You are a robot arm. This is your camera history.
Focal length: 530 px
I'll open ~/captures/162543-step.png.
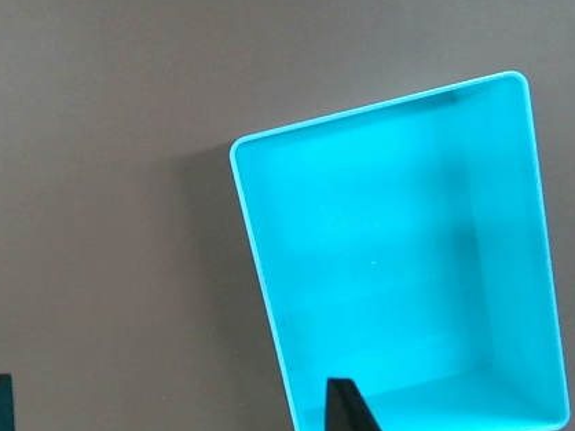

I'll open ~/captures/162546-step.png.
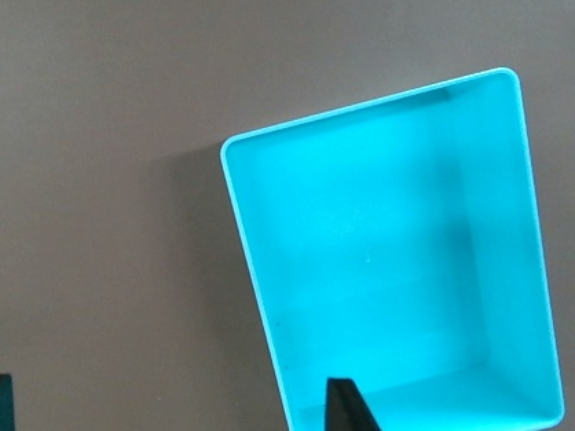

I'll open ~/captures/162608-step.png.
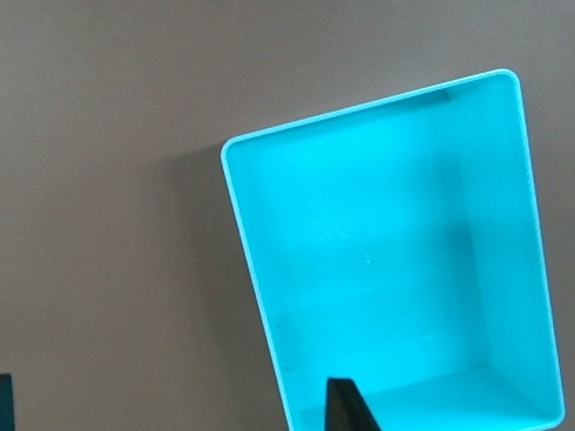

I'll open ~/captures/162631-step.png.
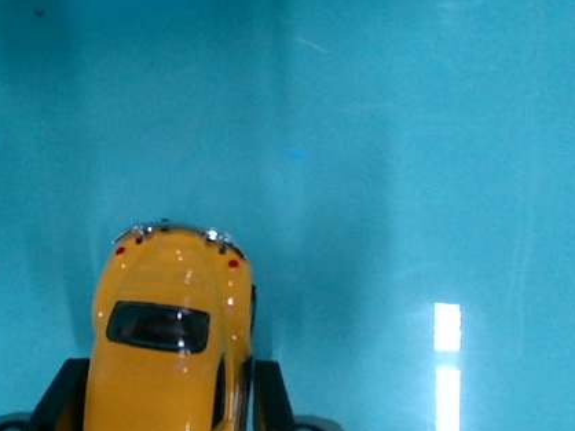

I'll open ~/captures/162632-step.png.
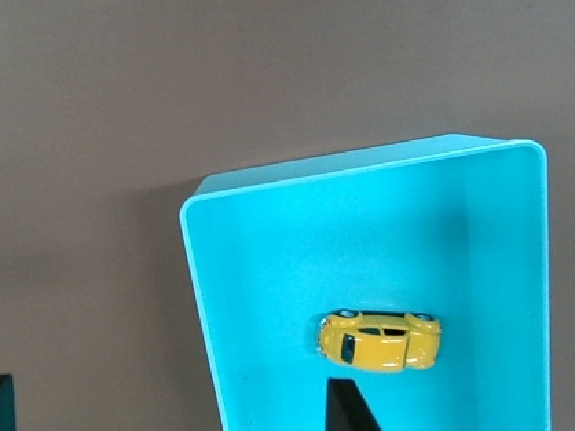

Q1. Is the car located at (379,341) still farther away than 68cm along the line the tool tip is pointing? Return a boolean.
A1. False

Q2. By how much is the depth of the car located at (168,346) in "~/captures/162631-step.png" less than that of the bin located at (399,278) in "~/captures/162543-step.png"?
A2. 40.3cm.

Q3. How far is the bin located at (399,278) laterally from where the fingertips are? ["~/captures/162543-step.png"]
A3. Right by 20.8cm.

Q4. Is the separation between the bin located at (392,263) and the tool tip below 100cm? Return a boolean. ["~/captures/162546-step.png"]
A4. True

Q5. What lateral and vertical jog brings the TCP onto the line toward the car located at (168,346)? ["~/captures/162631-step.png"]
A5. Left by 0.0cm; up by 2.3cm.

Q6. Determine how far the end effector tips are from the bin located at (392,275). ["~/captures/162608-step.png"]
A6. 42.6cm.

